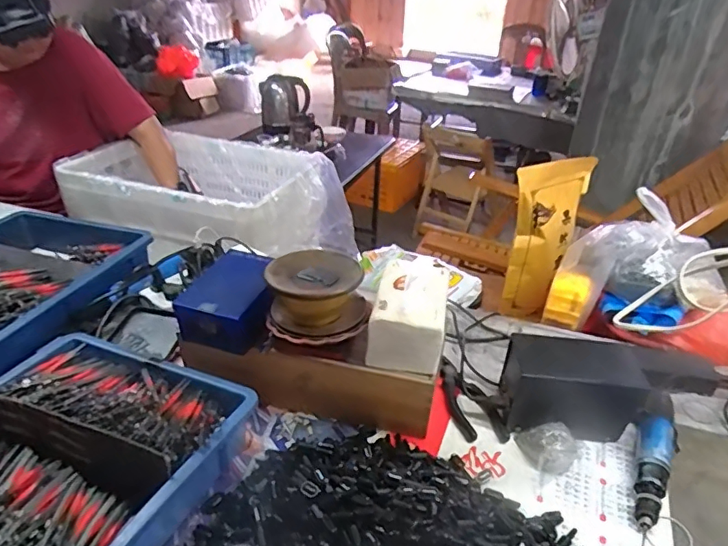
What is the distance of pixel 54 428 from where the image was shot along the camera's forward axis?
1.814ft

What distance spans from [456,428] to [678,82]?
1.514 meters

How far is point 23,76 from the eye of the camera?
122.7 cm

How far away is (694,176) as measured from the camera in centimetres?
148.4

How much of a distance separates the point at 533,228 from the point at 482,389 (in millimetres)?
380

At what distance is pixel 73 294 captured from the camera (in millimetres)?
805

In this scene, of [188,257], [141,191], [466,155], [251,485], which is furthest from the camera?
[466,155]

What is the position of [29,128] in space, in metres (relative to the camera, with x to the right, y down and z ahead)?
(-0.781, -0.332, 1.279)

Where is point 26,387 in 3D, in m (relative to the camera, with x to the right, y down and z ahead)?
(-0.392, 0.136, 0.614)

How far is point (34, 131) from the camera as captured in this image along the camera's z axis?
1284 mm

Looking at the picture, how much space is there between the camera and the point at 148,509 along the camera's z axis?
18.68 inches

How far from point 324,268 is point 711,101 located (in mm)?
1601

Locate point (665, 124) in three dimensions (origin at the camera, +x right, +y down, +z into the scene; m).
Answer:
(0.977, -0.474, 1.663)

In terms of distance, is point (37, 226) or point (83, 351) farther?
point (37, 226)

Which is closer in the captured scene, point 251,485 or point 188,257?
point 251,485

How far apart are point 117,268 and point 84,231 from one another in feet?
0.621

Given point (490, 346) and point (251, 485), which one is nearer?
point (251, 485)

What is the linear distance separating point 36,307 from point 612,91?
177.1cm

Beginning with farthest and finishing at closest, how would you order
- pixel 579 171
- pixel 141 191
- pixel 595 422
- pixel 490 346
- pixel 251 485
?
pixel 141 191
pixel 579 171
pixel 490 346
pixel 595 422
pixel 251 485

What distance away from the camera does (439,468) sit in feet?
1.945

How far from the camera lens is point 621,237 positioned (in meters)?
0.918

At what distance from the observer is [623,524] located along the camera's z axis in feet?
1.819

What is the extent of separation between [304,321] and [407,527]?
261 mm
